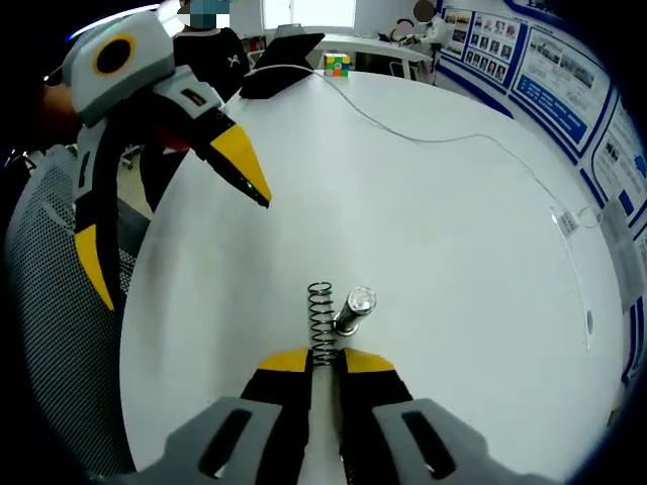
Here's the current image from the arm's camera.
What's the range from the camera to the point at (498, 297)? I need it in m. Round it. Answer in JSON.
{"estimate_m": 0.14}
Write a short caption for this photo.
Robot gripper at a spring on a white table
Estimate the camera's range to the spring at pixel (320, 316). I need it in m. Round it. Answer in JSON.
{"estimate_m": 0.13}
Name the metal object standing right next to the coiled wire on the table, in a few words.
a shiny cylindrical metal piece
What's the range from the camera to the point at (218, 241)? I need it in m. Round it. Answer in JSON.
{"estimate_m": 0.16}
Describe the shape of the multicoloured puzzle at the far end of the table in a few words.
a cube
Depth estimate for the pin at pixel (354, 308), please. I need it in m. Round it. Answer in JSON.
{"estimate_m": 0.08}
